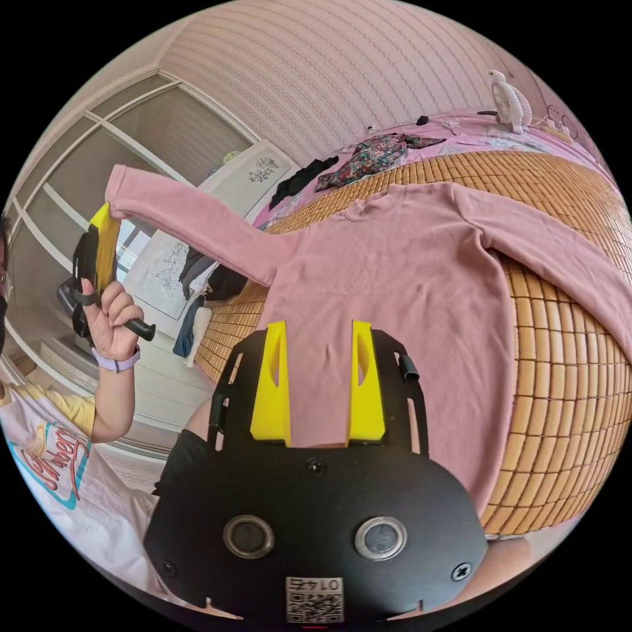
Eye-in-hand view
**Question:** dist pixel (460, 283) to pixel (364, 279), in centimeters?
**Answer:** Roughly 19.2 centimeters.

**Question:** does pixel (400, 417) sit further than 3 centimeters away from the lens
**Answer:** yes

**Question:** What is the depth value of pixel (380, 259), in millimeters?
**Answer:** Roughly 384 millimeters from the viewpoint.

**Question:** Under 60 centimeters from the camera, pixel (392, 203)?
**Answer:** yes

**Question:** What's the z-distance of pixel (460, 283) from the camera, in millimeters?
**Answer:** 246 millimeters, roughly.

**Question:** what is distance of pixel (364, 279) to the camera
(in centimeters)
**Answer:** Roughly 37.9 centimeters from the viewpoint.

